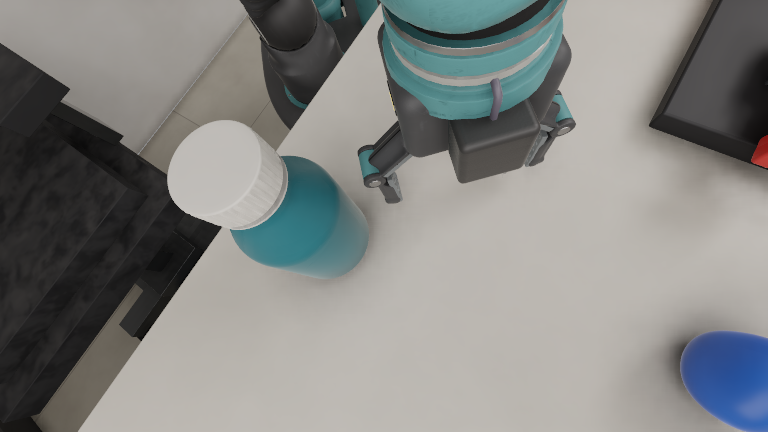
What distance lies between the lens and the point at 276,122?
4.298 ft

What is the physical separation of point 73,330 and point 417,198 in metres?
0.78

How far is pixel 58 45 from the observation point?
1.03 meters

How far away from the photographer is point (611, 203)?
250 mm

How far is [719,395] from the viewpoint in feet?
0.58

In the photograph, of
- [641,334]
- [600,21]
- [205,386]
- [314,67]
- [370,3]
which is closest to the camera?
[641,334]

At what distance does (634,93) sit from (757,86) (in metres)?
0.07

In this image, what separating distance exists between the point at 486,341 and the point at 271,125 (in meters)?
1.28

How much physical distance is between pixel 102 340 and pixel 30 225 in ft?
2.41

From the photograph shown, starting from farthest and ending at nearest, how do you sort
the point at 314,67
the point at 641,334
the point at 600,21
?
1. the point at 314,67
2. the point at 600,21
3. the point at 641,334

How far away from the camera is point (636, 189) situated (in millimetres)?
250

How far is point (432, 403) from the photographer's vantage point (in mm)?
236

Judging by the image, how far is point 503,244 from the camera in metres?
0.26

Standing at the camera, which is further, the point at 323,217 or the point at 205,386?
the point at 205,386

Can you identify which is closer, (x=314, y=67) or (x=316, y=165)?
(x=316, y=165)

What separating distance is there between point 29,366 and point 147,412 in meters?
0.63

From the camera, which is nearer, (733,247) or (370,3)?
(733,247)

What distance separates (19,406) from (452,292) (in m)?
0.89

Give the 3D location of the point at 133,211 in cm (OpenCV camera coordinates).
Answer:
(-52.6, -0.9, 68.5)

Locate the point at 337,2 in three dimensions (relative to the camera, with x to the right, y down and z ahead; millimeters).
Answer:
(-117, -537, 820)

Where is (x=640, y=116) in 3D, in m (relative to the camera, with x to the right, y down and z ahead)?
(0.208, -0.081, 0.265)

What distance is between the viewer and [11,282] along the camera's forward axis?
0.64 metres

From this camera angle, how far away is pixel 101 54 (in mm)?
1132
